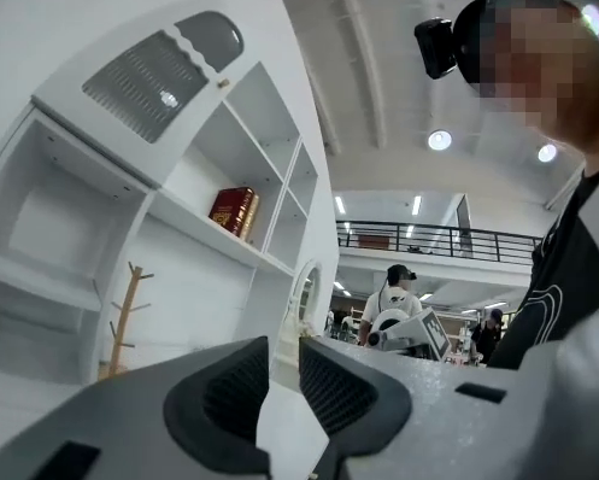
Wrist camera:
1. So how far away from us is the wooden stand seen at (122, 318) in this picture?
12.6 inches
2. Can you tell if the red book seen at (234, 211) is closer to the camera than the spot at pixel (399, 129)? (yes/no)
Yes
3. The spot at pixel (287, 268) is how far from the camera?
32.0 inches
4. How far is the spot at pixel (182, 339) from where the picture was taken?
22.2 inches
